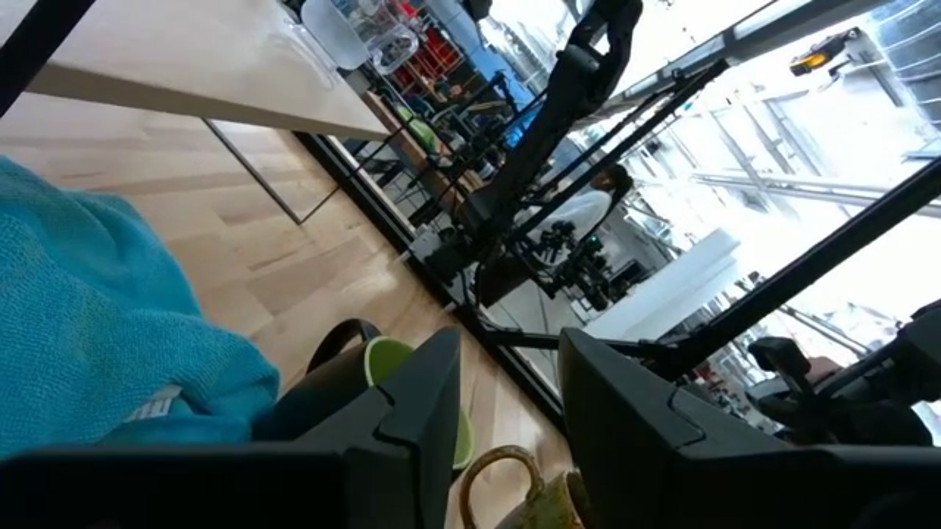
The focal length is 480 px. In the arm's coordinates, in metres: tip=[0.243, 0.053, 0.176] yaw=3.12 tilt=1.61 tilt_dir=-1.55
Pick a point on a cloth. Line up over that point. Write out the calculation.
Cloth: at (102, 338)
Where the gripper would land: below the image
Gap right in the image ≈ -0.088 m
Gap up in the image ≈ 0.097 m
Image right, in the arm's axes = (cos(yaw), sin(yaw)) = (cos(3.12), sin(3.12)) = (-1.000, 0.022)
Image up, in the arm's axes = (-sin(yaw), cos(yaw)) = (-0.022, -1.000)
Move = gap right * image right + gap up * image up = -0.088 * (-1.000, 0.022) + 0.097 * (-0.022, -1.000) = (0.086, -0.099) m
Goal = tip + move = (0.243, 0.053) + (0.086, -0.099) = (0.329, -0.046) m
Distance to move = sqrt(0.086^2 + (-0.099)^2) = 0.131 m
Already lined up (within 0.02 m)? 0.131 >= 0.02, so no
